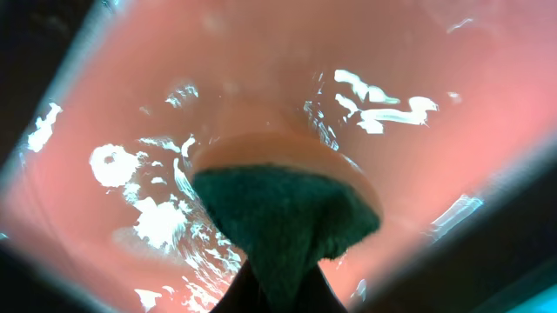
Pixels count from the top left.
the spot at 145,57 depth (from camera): 11.0 cm
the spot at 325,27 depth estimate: 10.4 cm
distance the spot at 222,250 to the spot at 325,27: 11.0 cm
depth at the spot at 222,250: 13.8 cm
